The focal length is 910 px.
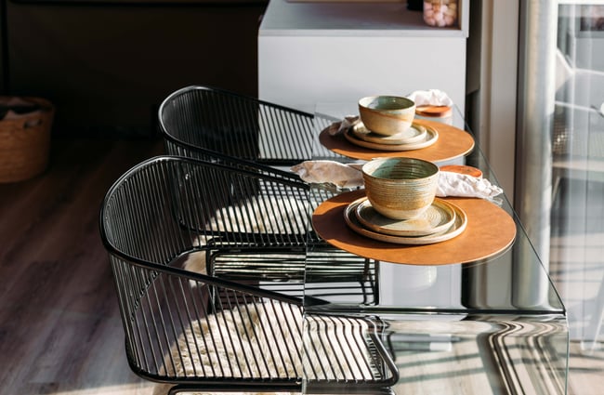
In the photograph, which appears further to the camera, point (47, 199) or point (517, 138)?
point (47, 199)

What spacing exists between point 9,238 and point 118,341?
102 cm

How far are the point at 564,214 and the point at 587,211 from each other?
0.22 meters

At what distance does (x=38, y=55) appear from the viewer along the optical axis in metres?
4.66

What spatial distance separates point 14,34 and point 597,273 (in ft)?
11.4

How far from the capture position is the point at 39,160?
415cm

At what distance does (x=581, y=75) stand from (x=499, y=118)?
0.56 meters

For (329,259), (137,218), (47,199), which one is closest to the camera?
(329,259)

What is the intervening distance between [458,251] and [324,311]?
0.87 ft

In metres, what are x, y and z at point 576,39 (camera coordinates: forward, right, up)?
(2.29, 0.69, 0.40)

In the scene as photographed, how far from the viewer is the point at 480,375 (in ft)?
7.29

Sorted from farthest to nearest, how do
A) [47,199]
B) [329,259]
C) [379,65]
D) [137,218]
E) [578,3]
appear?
1. [47,199]
2. [379,65]
3. [578,3]
4. [137,218]
5. [329,259]

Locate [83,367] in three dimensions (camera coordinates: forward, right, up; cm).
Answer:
(254, -61, -48)

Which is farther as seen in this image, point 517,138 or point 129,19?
point 129,19

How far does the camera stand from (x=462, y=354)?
223 centimetres

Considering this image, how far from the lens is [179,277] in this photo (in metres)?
1.58

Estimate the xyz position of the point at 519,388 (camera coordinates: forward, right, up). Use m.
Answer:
(2.16, 0.52, -0.45)

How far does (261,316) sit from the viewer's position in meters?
1.84

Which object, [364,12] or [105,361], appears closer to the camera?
[105,361]

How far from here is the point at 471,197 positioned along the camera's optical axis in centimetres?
173

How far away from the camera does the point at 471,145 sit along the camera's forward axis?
2076 mm

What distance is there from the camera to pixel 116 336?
2711 millimetres

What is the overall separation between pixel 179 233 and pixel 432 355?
662 mm
